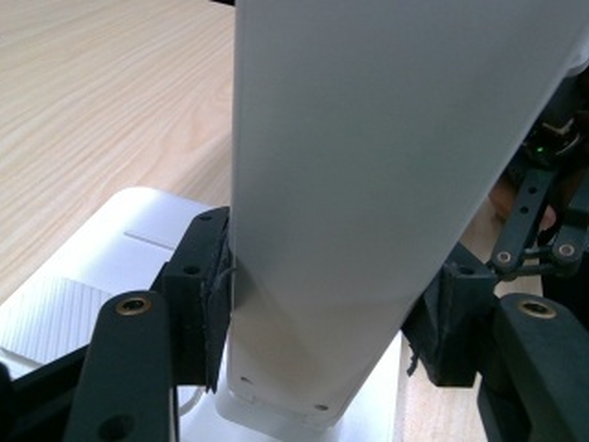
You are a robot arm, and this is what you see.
(1) Depth check: which is nearer the camera, pixel (x=214, y=361) or pixel (x=78, y=336)?
(1) pixel (x=78, y=336)
(2) pixel (x=214, y=361)
Solution: (2)
(2) camera to pixel (x=317, y=360) distance pls
(1) 16.1 cm
(2) 6.5 cm
(3) 10.3 cm
(4) 25.4 cm
Solution: (3)
(3) What's the straight distance from pixel (x=242, y=146) over to pixel (x=586, y=104)?
(1) 28.8 cm
(2) 9.9 cm
(3) 16.9 cm
(4) 5.8 cm
Solution: (3)
(4) Guess how far pixel (x=586, y=104) is from the lens.
(1) 8.4 cm
(2) 16.9 cm
(3) 34.0 cm
Solution: (2)
(5) Say how far pixel (x=214, y=361) is from pixel (x=78, y=336).
(1) 12.7 cm
(2) 23.4 cm
(3) 6.9 cm
Solution: (1)
